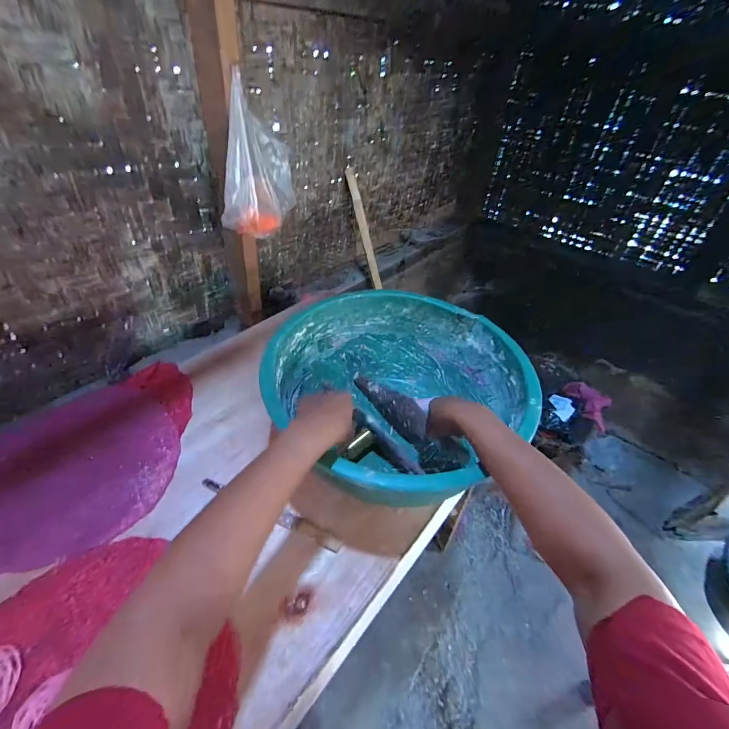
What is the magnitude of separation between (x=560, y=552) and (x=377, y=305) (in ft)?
1.771

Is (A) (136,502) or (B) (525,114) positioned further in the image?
(B) (525,114)

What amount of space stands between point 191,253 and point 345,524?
77.0cm

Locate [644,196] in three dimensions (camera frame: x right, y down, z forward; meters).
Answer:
(1.222, -0.732, 1.504)

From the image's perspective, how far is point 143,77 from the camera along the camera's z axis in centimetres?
64.7

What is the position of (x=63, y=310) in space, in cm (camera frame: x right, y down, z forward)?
(-65.9, -11.9, 75.4)

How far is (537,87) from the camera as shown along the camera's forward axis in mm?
1540

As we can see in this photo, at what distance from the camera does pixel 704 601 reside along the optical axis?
4.556ft

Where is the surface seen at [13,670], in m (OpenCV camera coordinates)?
(-0.430, 0.374, 0.422)

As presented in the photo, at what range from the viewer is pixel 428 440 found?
64.0 centimetres

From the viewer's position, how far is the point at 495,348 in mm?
675

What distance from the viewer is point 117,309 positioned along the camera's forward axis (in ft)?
2.769

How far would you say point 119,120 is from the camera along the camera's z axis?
2.130 feet

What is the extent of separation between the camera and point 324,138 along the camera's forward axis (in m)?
1.009

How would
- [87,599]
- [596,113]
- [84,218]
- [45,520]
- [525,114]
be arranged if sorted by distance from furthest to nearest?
[525,114] → [596,113] → [84,218] → [45,520] → [87,599]

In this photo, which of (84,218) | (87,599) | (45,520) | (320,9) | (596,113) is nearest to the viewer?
(87,599)

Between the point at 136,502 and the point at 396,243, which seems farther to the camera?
the point at 396,243

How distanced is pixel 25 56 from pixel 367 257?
3.050 feet

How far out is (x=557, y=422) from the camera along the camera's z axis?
1448mm

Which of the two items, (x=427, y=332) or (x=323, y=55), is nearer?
(x=427, y=332)

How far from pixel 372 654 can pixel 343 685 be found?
0.124 metres

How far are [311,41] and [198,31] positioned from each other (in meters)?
0.300

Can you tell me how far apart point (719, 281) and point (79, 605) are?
2.229 meters
